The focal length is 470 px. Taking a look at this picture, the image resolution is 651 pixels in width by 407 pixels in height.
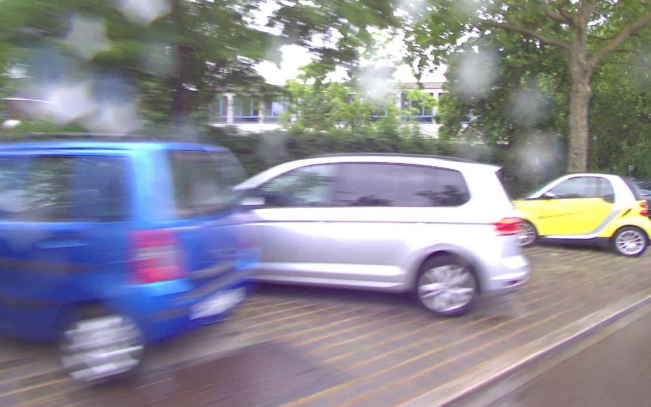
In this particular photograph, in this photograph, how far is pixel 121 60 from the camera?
8.08 meters

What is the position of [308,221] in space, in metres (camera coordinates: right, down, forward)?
(-0.19, 0.18, 5.19)

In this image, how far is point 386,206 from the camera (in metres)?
5.00

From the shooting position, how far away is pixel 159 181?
3.22 meters

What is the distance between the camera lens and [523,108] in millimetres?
18161

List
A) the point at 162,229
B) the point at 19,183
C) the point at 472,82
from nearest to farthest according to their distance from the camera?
the point at 162,229 < the point at 19,183 < the point at 472,82

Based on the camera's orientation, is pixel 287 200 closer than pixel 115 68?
Yes

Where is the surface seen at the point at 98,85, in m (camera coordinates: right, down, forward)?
(-4.23, -2.13, 8.66)

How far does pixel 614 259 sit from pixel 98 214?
880cm

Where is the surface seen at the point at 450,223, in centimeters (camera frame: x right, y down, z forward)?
(128, 19, 491)

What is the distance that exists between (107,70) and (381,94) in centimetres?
1965

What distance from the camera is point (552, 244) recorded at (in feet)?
32.4

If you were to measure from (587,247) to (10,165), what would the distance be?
969 centimetres

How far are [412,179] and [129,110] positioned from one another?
618 cm

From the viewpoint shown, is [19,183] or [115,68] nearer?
[19,183]

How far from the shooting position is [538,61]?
17801mm

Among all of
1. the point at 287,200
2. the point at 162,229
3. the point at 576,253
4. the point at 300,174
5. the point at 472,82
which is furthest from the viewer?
the point at 472,82

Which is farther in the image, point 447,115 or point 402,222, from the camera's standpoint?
point 447,115

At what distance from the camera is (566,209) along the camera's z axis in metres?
9.29

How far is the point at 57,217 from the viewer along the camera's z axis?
3.60m

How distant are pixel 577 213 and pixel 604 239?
2.07 ft

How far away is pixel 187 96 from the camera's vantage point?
960 cm

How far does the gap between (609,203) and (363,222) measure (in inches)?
251
